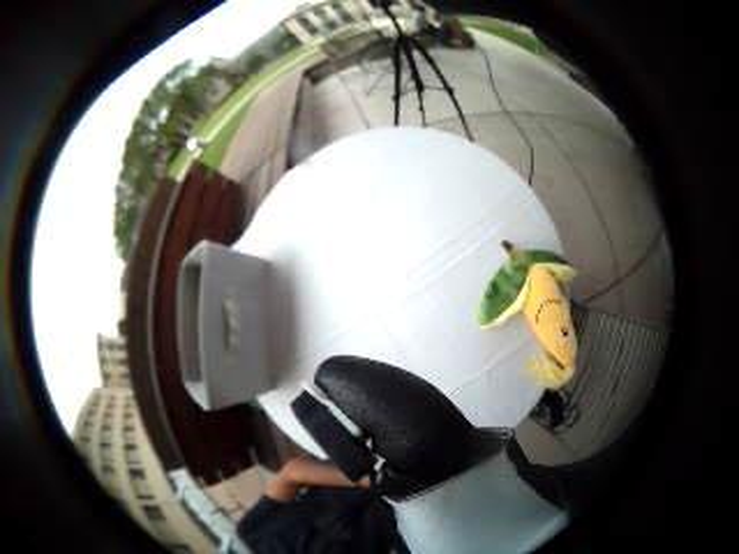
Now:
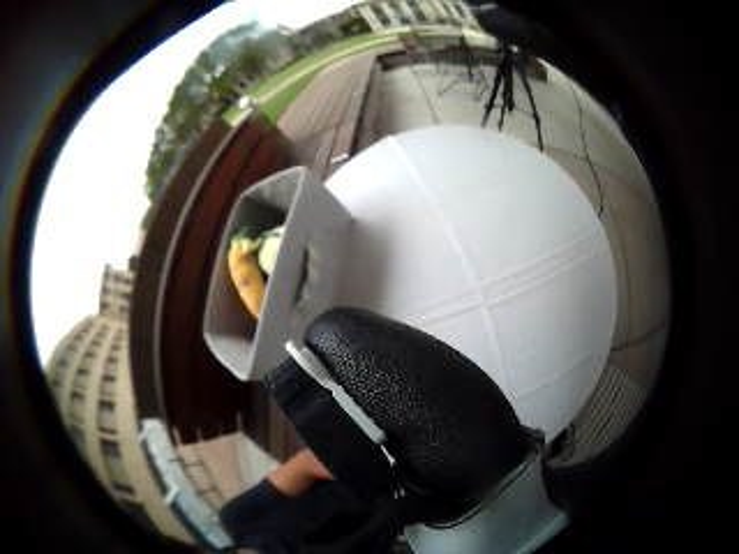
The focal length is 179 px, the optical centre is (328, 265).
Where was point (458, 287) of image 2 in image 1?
[352, 304]
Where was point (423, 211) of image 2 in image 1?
[314, 240]
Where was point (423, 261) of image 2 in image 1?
[320, 287]
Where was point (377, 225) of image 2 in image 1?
[283, 261]
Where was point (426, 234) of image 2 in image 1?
[318, 261]
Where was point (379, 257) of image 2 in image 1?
[288, 290]
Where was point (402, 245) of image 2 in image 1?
[303, 276]
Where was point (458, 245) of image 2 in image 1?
[346, 265]
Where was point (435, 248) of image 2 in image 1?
[327, 272]
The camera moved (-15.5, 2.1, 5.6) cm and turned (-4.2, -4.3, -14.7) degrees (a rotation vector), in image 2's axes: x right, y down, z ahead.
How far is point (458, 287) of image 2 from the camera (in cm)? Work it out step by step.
Same point in image 1: (352, 304)
Lens distortion: too large to triangulate
Depth by eye ≈ 24.0 cm
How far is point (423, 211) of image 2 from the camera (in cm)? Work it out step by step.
Same point in image 1: (314, 240)
Lens distortion: too large to triangulate
Depth by eye ≈ 29.1 cm
